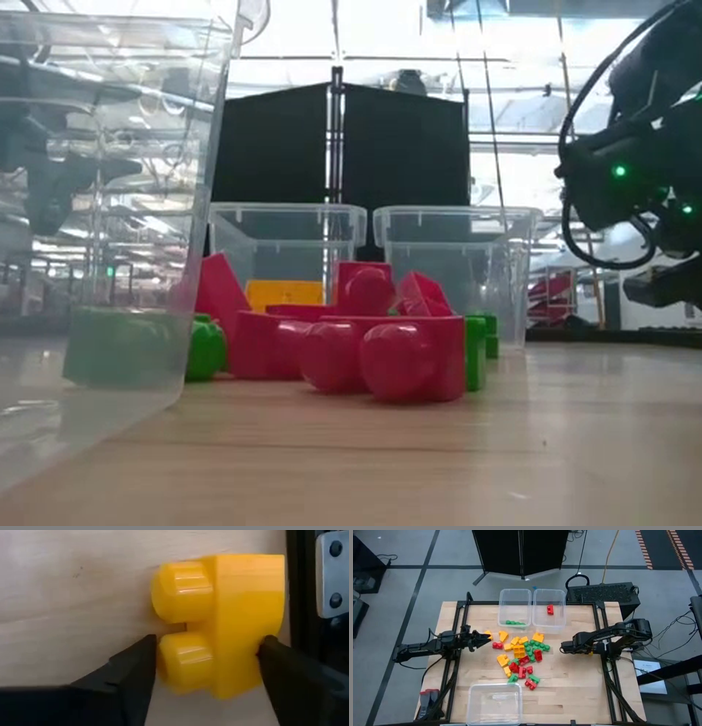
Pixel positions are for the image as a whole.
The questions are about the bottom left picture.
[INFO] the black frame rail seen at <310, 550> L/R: right
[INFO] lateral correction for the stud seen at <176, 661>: left
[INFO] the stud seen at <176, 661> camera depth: 8.8 centimeters
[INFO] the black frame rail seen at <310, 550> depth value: 11.5 centimeters
